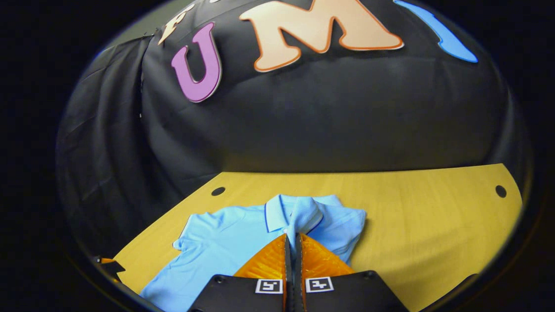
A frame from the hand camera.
- I want to know how far pixel (x=188, y=217) is from the camera. [metres] Number only.
= 0.409
- i need the depth for pixel (x=167, y=186)
[metres] Number only.
= 0.753
- From pixel (x=290, y=135), how far is pixel (x=188, y=217)? [metres] Number only.
= 0.426
- Are the camera and pixel (x=227, y=144) separated by more than 0.2 m? Reply YES or NO.
= YES.
- need distance pixel (x=227, y=144) to pixel (x=167, y=186)
[metres] Number only.
= 0.575
